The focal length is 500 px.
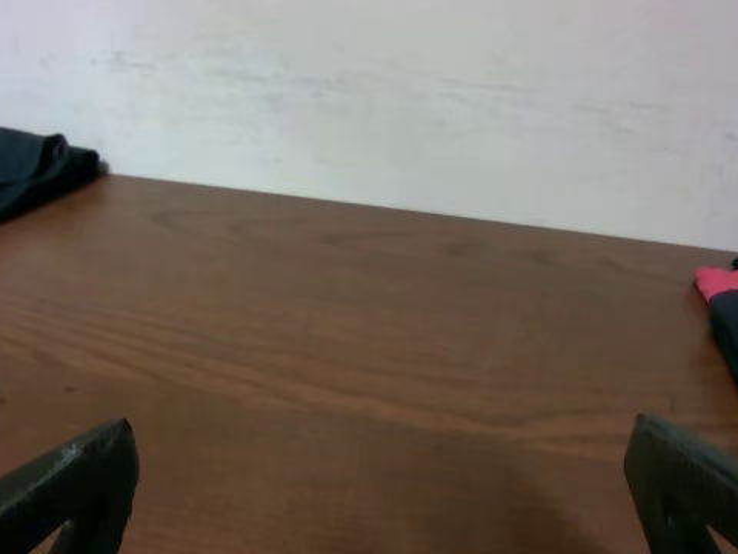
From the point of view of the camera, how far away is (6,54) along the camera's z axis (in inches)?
23.84

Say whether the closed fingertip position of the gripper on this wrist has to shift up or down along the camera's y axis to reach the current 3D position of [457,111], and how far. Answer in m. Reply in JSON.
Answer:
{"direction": "up", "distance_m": 0.213}

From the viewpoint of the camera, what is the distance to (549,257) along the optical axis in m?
0.53

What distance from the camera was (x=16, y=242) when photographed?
0.49 meters

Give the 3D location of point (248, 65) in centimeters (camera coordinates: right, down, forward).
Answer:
(-13.5, -23.7, 55.8)

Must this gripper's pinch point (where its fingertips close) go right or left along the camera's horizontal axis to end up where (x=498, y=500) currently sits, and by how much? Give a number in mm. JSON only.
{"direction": "right", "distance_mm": 72}

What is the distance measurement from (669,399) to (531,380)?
0.10 meters

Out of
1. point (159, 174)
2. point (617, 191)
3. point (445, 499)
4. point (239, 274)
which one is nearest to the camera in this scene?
point (445, 499)

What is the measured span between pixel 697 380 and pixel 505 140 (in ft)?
0.98

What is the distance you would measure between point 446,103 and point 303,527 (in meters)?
0.44

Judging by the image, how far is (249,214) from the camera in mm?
573

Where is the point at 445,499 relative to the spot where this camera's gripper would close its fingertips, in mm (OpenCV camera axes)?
(41, 90, 182)

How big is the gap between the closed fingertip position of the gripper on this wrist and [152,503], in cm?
22.2

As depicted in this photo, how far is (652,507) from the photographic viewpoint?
0.08m

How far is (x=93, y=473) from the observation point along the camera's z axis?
0.08m

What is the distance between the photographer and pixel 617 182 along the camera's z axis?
53.8 cm

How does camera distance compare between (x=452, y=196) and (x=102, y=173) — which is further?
(x=102, y=173)

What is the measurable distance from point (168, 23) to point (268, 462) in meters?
0.50

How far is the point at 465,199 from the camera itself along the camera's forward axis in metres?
0.58

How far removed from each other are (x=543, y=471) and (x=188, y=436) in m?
0.22

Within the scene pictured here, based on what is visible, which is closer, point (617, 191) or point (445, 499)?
point (445, 499)

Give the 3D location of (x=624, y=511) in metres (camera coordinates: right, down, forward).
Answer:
(0.145, 0.132, 0.277)

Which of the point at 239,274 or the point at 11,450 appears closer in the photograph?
the point at 11,450

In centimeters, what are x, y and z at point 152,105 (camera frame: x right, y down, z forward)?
(-26.0, -20.7, 60.1)

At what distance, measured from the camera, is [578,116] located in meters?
0.51

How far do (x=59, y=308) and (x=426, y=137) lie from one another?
39.4cm

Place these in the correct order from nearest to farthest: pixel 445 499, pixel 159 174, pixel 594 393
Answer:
pixel 445 499 < pixel 594 393 < pixel 159 174
